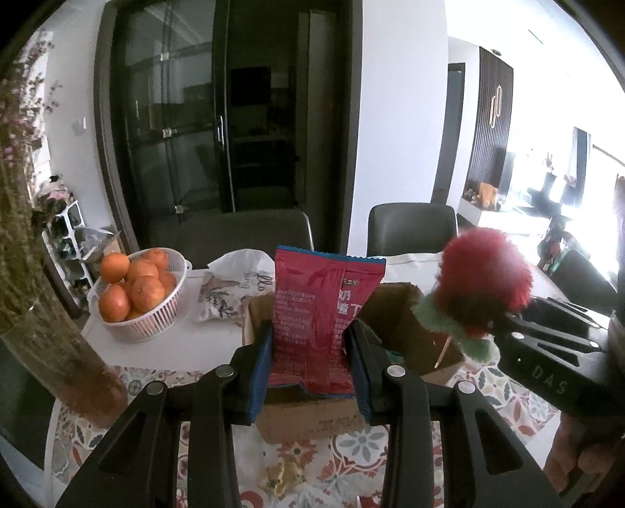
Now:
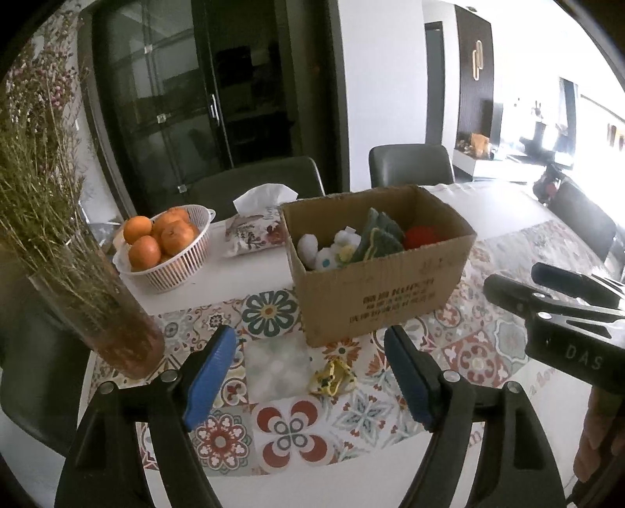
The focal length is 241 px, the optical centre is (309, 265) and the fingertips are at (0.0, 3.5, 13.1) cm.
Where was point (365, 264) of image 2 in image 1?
[319, 403]
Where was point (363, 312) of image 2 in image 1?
[320, 428]
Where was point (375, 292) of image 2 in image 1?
[332, 417]
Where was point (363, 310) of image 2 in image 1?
[319, 427]
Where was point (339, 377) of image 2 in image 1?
[287, 481]
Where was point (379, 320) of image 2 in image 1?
[339, 430]
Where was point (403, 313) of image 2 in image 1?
[365, 425]
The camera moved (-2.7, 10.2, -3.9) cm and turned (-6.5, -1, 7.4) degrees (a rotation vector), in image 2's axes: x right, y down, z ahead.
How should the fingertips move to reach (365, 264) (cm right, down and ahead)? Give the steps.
In image 1: (319, 403)
Lens distortion: too large to triangulate
Depth ≈ 23.6 cm
Right of the camera = (x - centre x) × depth / focal length = (365 - 309) × 23.6 / 241 = 5.5 cm
Down from the camera = (y - centre y) × depth / focal length = (264 - 265) × 23.6 / 241 = -0.1 cm
Offset = (right, down, depth) - fingertips = (5.5, -0.1, 23.6) - (0.0, 3.5, 13.1) = (5.5, -3.6, 10.5) cm
Would closing now pinch that exact spot? no
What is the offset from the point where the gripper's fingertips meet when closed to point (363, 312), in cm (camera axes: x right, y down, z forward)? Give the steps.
In image 1: (320, 428)
Lens distortion: too large to triangulate
Depth ≈ 29.4 cm
Right of the camera ≈ 6.8 cm
Down from the camera ≈ 5.9 cm
Offset = (right, down, depth) - fingertips = (6.8, 5.9, 29.4) - (0.0, 3.5, 13.1) = (6.8, 2.4, 16.3) cm
Would closing now pinch that exact spot? no
